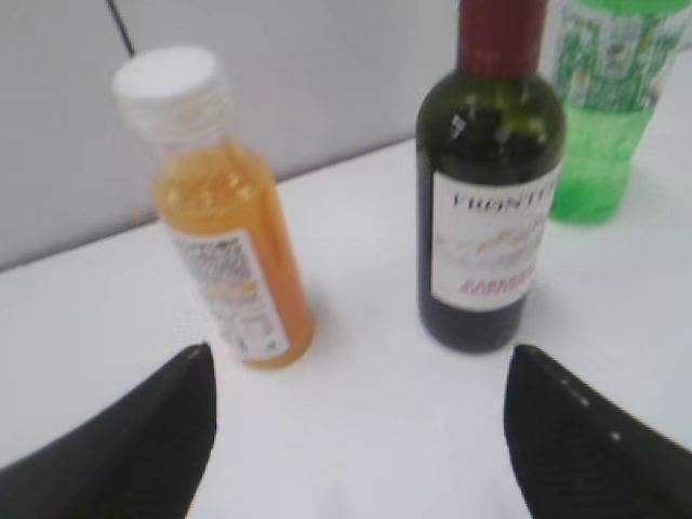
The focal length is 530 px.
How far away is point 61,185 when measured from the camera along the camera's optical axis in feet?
1.234

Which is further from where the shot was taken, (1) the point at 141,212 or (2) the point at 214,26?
(1) the point at 141,212

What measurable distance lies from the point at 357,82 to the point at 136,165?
0.608ft

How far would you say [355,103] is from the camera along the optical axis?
0.448 meters

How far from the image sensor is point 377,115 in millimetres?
467

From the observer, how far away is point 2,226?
0.374 meters

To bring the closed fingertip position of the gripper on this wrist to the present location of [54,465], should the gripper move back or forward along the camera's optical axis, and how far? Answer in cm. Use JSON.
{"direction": "back", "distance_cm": 4.8}

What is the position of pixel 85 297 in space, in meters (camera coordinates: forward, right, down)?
(0.365, -0.180, 0.037)

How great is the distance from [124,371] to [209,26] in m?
0.228

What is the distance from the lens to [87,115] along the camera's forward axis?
0.356m

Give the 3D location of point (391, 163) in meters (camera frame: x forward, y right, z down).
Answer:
(0.455, 0.037, -0.069)

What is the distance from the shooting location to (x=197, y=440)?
0.108m

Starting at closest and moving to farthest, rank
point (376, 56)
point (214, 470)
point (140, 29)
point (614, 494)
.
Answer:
point (614, 494), point (214, 470), point (140, 29), point (376, 56)

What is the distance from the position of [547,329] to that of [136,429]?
27.7 cm

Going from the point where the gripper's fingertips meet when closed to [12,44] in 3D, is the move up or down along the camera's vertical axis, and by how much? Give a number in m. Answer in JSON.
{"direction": "up", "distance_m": 0.146}

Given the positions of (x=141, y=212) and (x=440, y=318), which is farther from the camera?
(x=141, y=212)

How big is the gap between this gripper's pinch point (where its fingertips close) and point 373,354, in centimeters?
19.7

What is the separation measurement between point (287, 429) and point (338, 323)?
0.074 metres

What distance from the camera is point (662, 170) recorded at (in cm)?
42.5

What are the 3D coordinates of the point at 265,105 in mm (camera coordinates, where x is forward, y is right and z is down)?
(413, -65, -108)

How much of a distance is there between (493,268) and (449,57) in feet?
0.898

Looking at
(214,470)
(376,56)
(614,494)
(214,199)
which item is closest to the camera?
(614,494)

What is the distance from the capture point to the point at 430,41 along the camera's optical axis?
1.447 feet

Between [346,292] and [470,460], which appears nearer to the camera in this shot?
[470,460]

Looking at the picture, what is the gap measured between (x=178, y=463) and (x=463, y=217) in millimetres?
161

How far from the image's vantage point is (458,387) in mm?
296

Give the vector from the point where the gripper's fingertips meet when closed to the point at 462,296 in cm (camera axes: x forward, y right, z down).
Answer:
(14.8, 5.5, -0.6)
